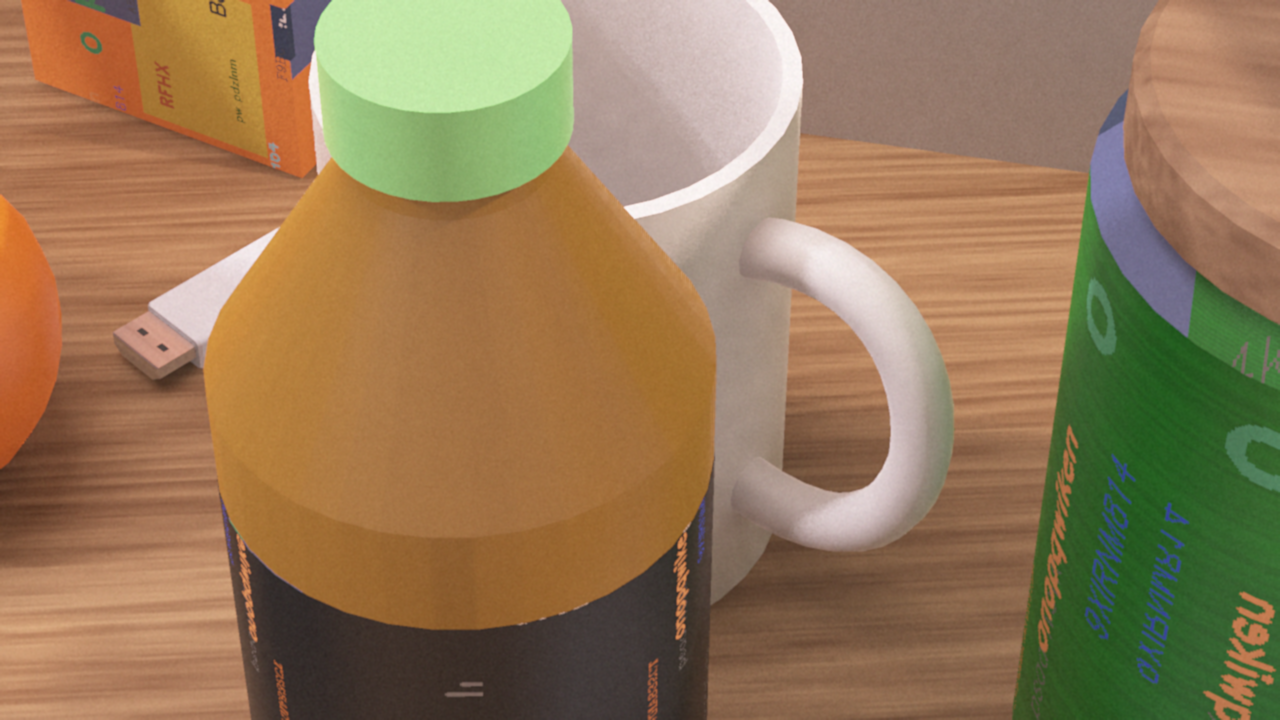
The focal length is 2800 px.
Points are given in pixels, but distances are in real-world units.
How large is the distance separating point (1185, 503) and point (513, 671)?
3.63 inches

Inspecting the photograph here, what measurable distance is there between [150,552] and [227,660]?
3.0 cm

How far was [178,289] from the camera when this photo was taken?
0.53 metres

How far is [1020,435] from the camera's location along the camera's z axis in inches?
20.25

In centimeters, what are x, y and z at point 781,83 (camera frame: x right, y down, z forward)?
(2.3, -4.4, 44.5)

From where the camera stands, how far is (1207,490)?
0.37m

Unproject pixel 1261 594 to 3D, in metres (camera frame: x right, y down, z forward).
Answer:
(0.082, 0.031, 0.370)

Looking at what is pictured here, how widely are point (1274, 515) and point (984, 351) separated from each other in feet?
0.57

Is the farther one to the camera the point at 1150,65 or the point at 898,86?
the point at 898,86

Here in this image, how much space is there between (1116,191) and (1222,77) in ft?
0.07

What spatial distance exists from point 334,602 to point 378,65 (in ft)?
0.23

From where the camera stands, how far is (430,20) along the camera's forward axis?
32.8 centimetres

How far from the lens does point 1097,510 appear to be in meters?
0.39

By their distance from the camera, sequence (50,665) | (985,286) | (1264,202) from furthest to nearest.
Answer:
1. (985,286)
2. (50,665)
3. (1264,202)

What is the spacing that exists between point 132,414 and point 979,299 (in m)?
0.16

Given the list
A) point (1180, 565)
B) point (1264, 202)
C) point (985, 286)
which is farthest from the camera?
point (985, 286)

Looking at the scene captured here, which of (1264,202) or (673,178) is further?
(673,178)

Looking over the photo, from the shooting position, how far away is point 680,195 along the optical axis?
418mm

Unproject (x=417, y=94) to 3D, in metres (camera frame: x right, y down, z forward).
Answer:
(-0.025, -0.030, 0.317)

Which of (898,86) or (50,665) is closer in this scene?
(50,665)

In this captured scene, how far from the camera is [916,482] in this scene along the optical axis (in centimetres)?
44.0

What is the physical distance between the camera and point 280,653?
0.36 meters

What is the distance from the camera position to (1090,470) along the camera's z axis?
0.39m
